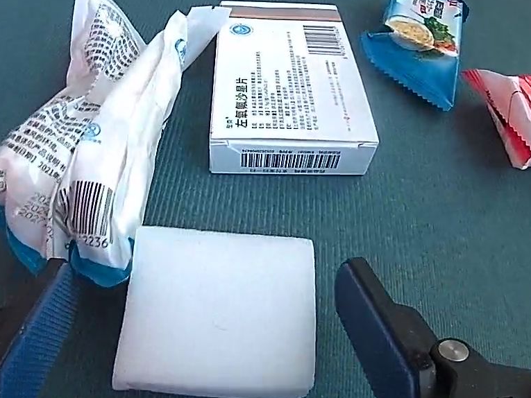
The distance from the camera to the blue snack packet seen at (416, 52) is 191 millimetres.
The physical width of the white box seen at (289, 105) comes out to 62 millimetres.
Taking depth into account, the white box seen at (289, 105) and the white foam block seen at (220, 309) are 87 millimetres apart.
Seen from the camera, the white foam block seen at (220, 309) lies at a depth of 105 millimetres.
